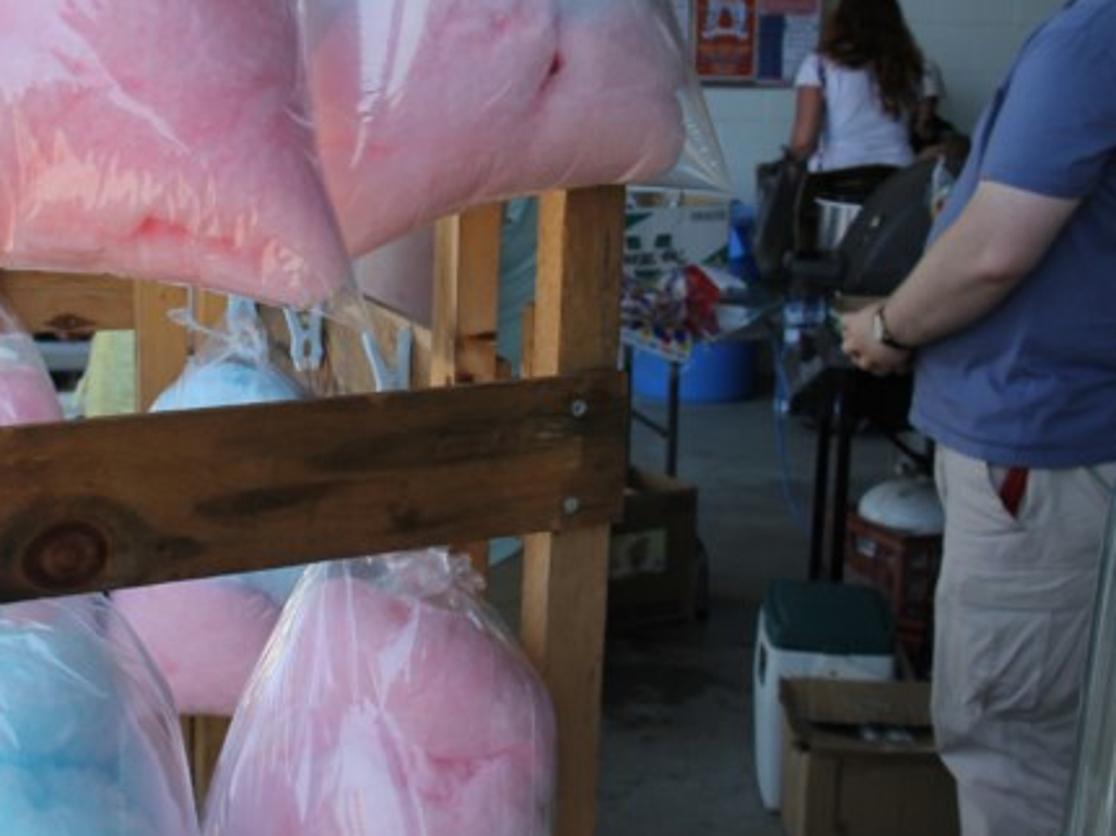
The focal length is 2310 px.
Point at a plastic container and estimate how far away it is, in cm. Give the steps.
Position in the image: (811, 650)
Opposite edges: (761, 803), (855, 585)
Apparent size = √((855 − 761)² + (803 − 585)²) = 237 px
Actual size ≈ 36.4 cm
Distance from the camera = focal length × actual size / apparent size = 2310 × 36.4 / 237 = 354.8 cm
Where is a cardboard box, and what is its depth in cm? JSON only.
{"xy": [868, 790], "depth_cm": 325.0}
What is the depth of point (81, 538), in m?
1.467
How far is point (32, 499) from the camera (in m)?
1.454
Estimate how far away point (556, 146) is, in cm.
151.9
